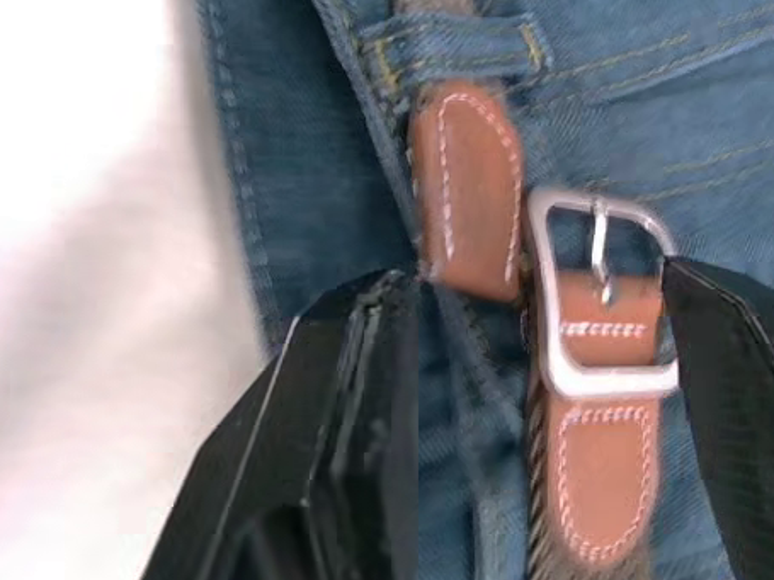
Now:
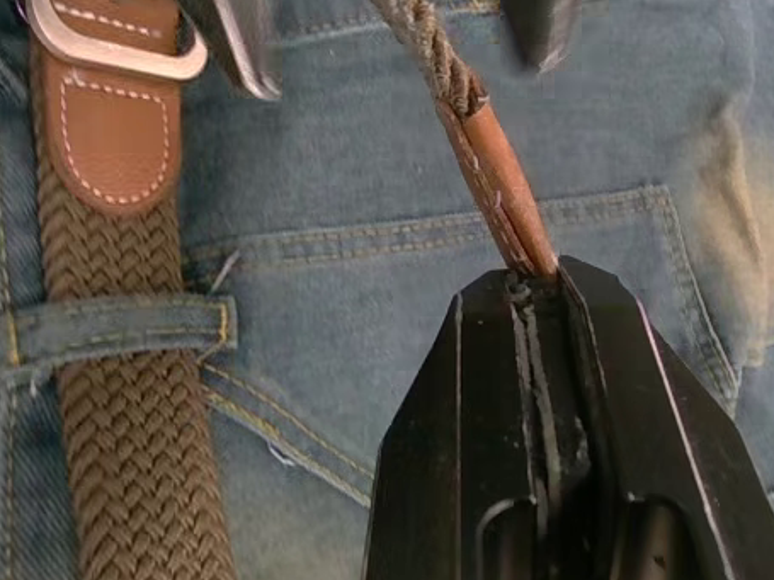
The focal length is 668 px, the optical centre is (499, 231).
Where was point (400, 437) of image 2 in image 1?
on the gripper
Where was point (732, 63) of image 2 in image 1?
out of view
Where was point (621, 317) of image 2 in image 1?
on the gripper
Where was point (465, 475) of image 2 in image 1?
on the gripper
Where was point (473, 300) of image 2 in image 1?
on the gripper
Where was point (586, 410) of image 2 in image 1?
on the gripper
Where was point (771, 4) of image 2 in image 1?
out of view
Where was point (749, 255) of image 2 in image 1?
out of view
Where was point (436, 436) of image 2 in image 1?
on the gripper
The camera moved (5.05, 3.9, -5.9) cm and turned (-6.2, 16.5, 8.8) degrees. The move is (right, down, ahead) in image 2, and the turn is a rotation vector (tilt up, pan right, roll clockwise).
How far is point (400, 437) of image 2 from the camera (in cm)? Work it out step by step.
Match in image 1: it moves with the camera, so can't triangulate
Depth ≈ 6.2 cm
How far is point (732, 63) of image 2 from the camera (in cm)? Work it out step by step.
Match in image 1: out of view, so can't triangulate
Depth ≈ 35.2 cm
